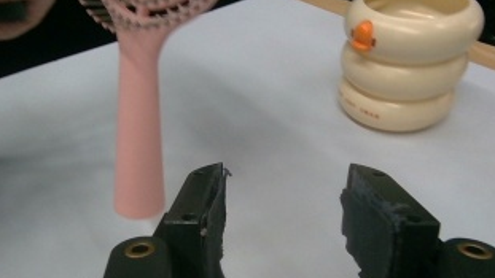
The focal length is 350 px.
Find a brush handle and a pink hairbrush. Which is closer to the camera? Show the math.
Brush handle: pixel (140, 183), depth ≈ 19.1 cm
Pink hairbrush: pixel (140, 11), depth ≈ 15.2 cm
Compare the depths: 15.2 < 19.1
Closer: pink hairbrush
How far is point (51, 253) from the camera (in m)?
0.25
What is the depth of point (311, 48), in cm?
44.1
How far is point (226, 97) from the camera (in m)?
0.37
